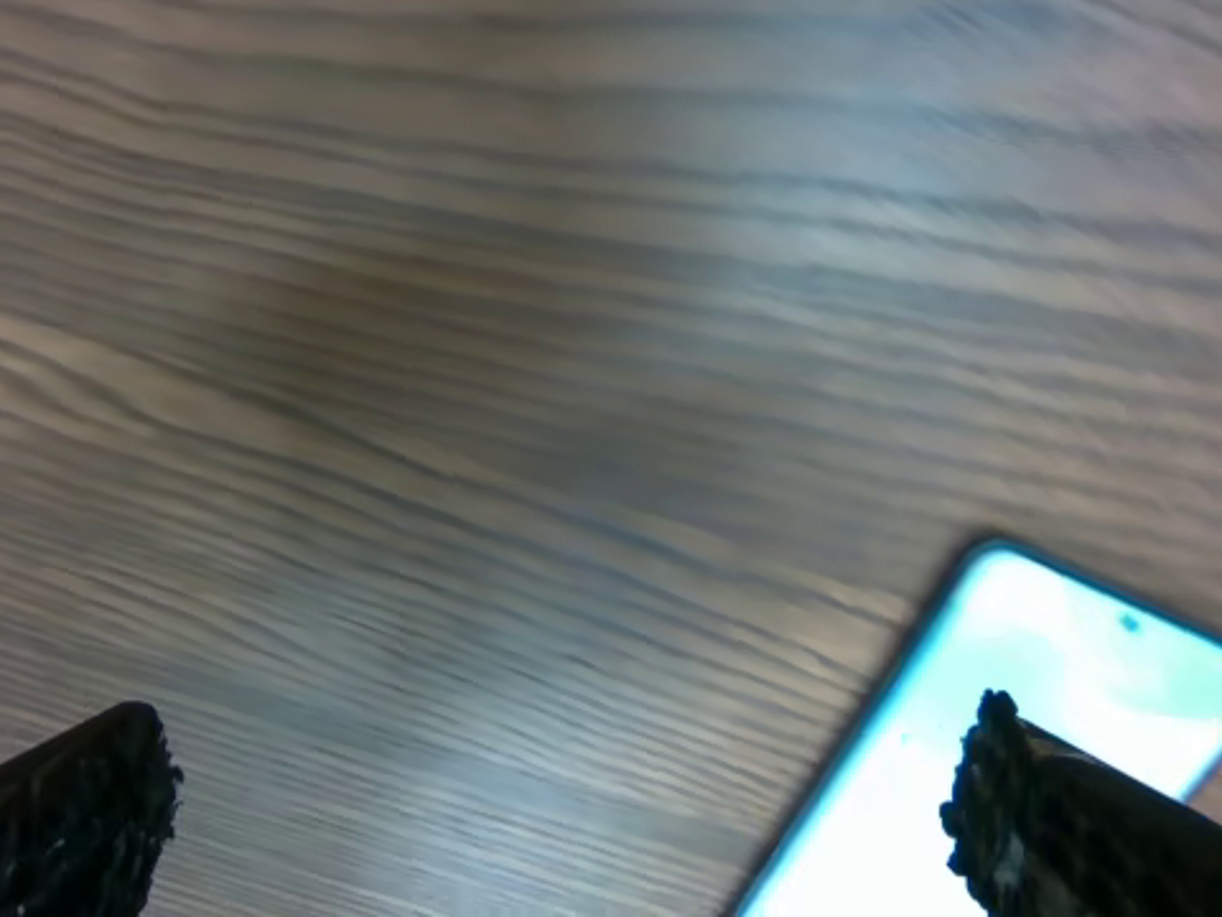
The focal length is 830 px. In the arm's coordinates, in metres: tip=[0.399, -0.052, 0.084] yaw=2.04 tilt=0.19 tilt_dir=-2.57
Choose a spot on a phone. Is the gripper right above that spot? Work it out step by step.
Phone: at (1149, 691)
Going straight down, the gripper lands at: (583, 506)
Offset right in the picture ≈ 0.125 m
Offset up in the picture ≈ -0.038 m
Picture right, in the arm's axes = (cos(yaw), sin(yaw)) = (cos(2.04), sin(2.04)) = (-0.452, 0.892)
Picture up, in the arm's axes = (-sin(yaw), cos(yaw)) = (-0.892, -0.452)
Move = offset right × picture right + offset up × picture up = 0.125 × (-0.452, 0.892) + (-0.038) × (-0.892, -0.452) = (-0.023, 0.129) m
Target = tip + move = (0.399, -0.052) + (-0.023, 0.129) = (0.376, 0.077) m
Length of the move = √((-0.023)² + 0.129²) = 0.131 m
Lined up (within 0.02 m)? 0.131 ≥ 0.02, so no
